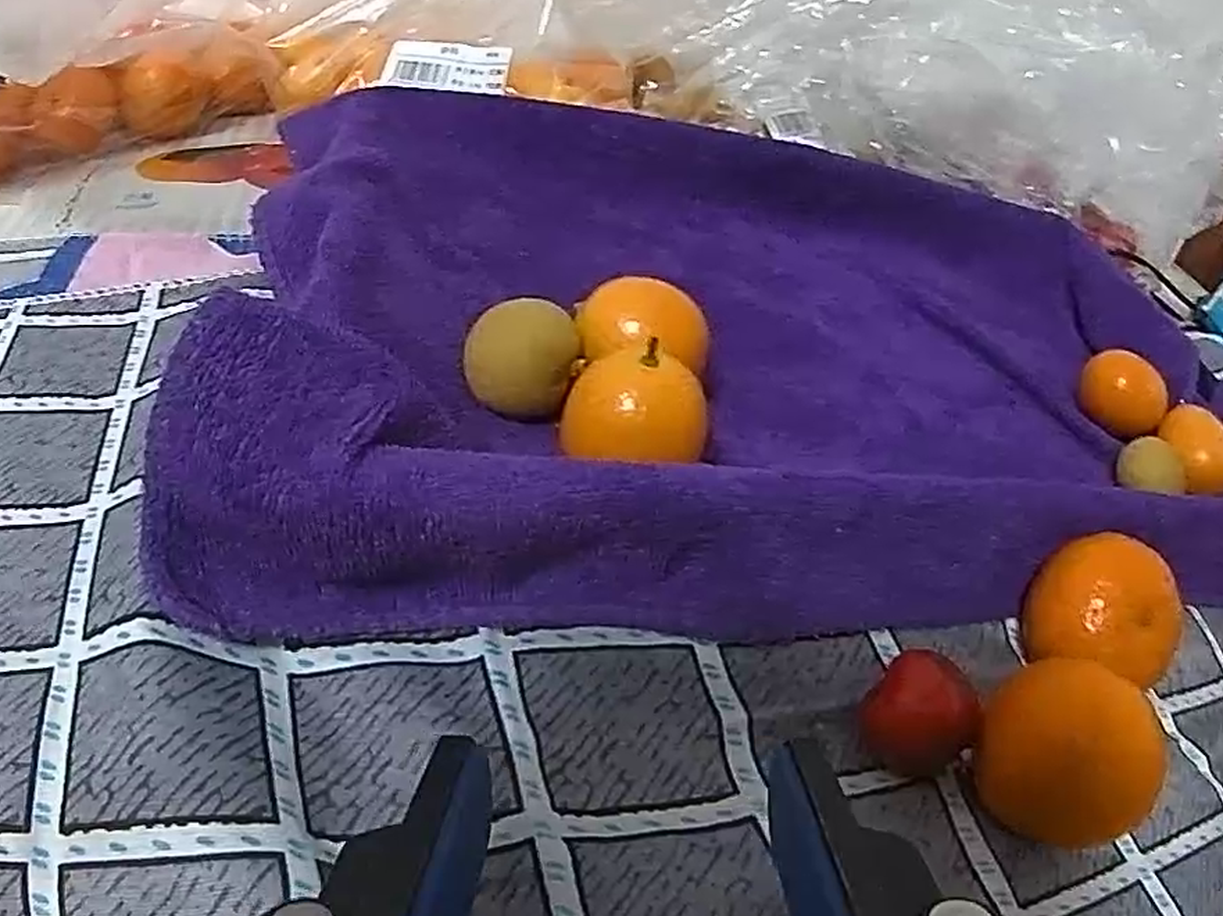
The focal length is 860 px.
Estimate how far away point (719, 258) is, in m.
0.29
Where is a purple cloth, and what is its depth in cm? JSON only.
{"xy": [322, 529], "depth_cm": 13.1}
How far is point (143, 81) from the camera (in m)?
0.27
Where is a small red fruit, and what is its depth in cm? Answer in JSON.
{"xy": [923, 711], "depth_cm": 15.3}
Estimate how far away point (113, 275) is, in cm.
21.2
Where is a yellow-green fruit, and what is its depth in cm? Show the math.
Position in the image: (522, 347)
Edge pixels: (499, 412), (540, 298)
Apparent span = sqrt((540 - 499)^2 + (412 - 298)^2) = 121 px
True span ≈ 2.8 cm
Depth = focal length * true span / apparent span = 860 * 2.8 / 121 = 19.9 cm
